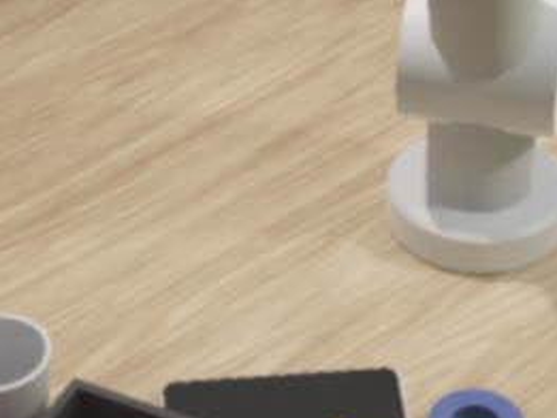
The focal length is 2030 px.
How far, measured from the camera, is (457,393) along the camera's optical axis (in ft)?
4.303

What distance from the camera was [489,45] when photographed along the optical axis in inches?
51.31

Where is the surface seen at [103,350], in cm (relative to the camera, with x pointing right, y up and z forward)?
(-11.8, -9.5, 137.3)

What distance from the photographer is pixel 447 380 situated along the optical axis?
1348mm

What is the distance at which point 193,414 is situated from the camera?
1314 mm

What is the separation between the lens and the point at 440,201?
1.440 m

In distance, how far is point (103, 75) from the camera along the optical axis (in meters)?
1.625

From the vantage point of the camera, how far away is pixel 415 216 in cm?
142.9

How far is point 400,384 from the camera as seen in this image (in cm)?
133.4

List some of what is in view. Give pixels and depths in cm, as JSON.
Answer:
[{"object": "phone", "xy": [297, 406], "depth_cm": 131.9}]
